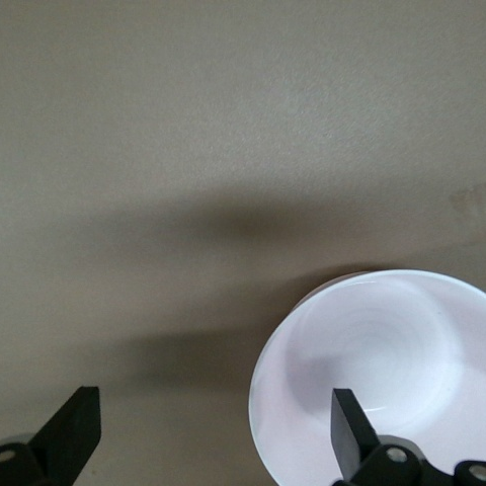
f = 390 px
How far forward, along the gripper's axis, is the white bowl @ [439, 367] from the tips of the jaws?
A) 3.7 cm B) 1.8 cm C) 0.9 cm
A
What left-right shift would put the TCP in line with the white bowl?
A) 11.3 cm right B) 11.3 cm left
A
